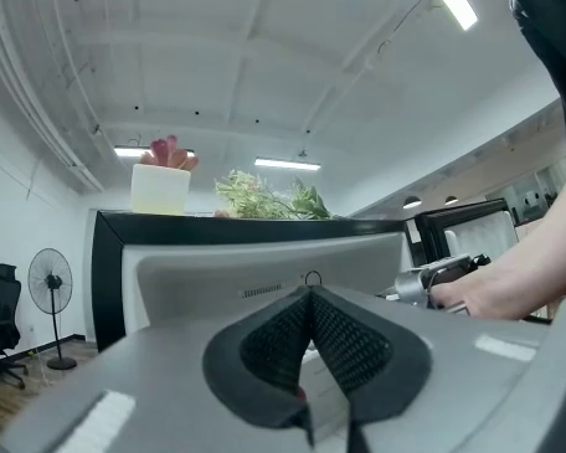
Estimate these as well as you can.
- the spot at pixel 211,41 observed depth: 1722 millimeters
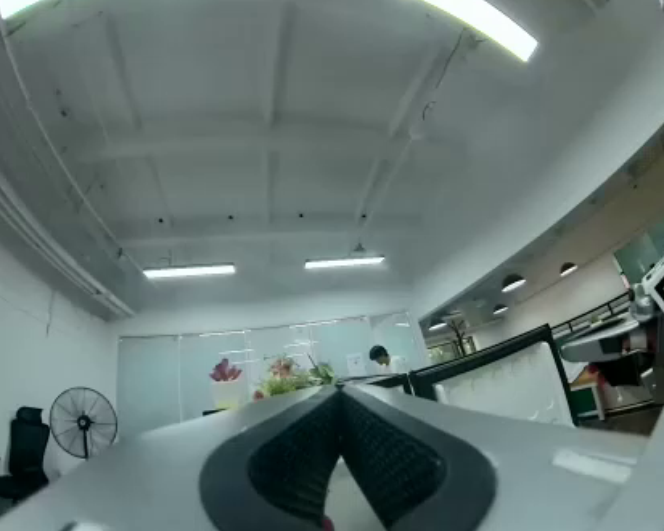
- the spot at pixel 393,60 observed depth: 1922 millimeters
